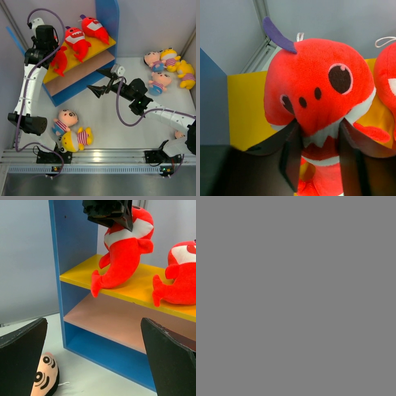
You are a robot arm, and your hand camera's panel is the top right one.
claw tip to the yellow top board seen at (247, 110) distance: 15 centimeters
